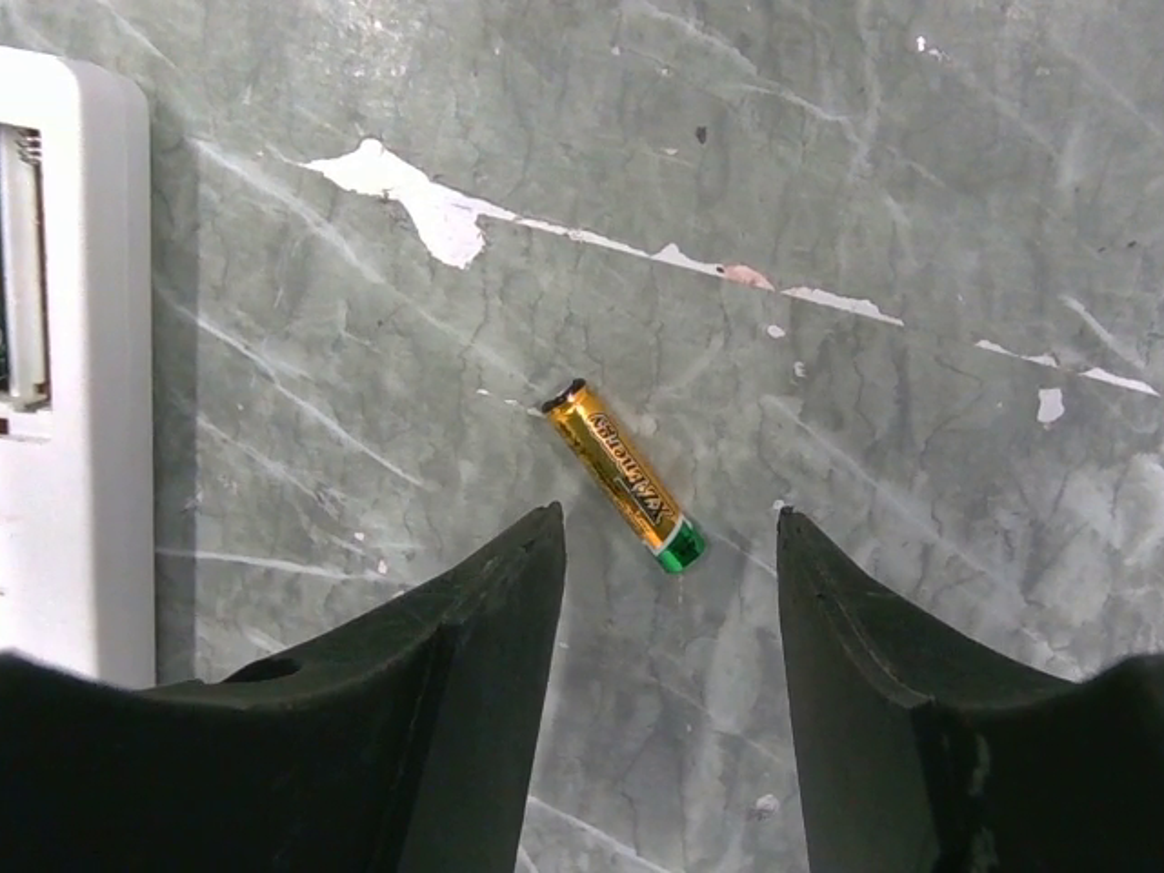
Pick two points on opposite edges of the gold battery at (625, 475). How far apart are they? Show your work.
Physical size ≈ 4.4 cm
Opposite edges: (559, 391), (694, 562)
Size in pixels = √((694 − 559)² + (562 − 391)²) = 218 px
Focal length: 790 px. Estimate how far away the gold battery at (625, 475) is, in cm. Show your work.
Distance = focal length × physical size / size in pixels = 790 × 4.4 / 218 = 15.9 cm
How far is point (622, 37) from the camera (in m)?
0.141
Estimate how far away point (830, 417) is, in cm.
16.2
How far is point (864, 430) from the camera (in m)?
0.163
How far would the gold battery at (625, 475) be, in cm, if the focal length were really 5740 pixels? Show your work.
Distance = focal length × physical size / size in pixels = 5740 × 4.4 / 218 = 115.9 cm
